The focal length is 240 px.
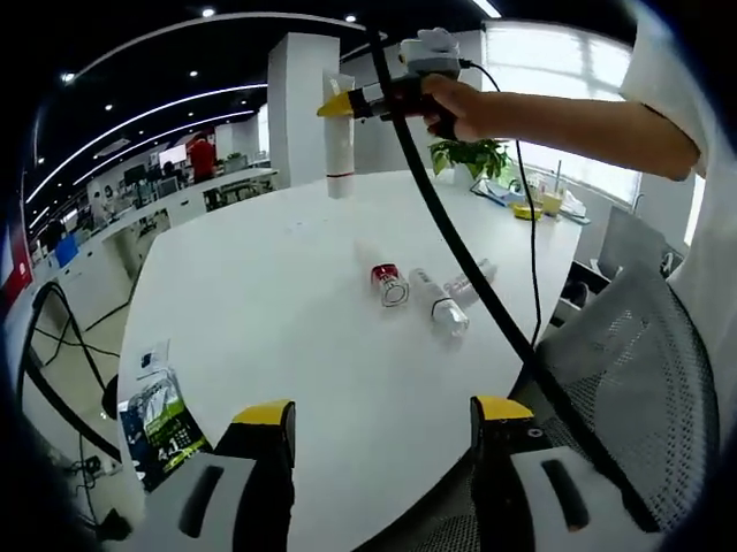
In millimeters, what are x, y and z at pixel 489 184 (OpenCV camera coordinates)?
(447, -416, 837)

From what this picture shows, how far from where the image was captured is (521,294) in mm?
344

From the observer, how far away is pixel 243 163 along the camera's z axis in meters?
3.24

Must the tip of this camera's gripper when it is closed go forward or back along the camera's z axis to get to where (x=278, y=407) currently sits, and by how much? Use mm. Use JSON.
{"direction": "back", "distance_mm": 31}

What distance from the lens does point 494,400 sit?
0.314 ft

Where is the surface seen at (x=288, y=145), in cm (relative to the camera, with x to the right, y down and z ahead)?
(-105.7, -167.8, 235.2)

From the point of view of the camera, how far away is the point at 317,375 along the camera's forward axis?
0.23 meters

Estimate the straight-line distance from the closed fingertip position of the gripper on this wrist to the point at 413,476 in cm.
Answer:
10.6

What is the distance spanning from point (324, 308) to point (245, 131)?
6301 millimetres

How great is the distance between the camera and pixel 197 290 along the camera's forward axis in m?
0.35

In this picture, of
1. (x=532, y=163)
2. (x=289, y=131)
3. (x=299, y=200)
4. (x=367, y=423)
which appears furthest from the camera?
(x=289, y=131)

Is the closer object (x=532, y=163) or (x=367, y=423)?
(x=367, y=423)

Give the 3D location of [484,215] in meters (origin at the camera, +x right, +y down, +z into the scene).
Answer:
(0.328, -0.226, 0.681)

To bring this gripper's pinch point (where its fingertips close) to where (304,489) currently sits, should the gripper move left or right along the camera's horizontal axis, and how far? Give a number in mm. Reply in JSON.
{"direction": "left", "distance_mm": 55}

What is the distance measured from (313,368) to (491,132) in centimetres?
32.5

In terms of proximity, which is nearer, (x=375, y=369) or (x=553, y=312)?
(x=375, y=369)

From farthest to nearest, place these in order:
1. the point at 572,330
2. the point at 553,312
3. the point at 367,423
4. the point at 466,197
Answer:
the point at 466,197
the point at 553,312
the point at 572,330
the point at 367,423

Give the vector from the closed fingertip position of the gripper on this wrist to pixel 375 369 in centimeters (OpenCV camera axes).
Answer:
(0.0, 3.3, 11.5)

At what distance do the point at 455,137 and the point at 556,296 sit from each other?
308 millimetres

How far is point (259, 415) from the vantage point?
0.278 ft

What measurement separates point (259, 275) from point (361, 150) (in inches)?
136.22

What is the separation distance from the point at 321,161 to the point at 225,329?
3010 millimetres

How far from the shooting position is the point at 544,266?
16.77 inches

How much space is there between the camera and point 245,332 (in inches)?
10.77

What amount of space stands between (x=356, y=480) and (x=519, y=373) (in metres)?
0.20

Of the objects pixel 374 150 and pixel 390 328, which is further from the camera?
pixel 374 150

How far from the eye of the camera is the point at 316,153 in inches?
103.39
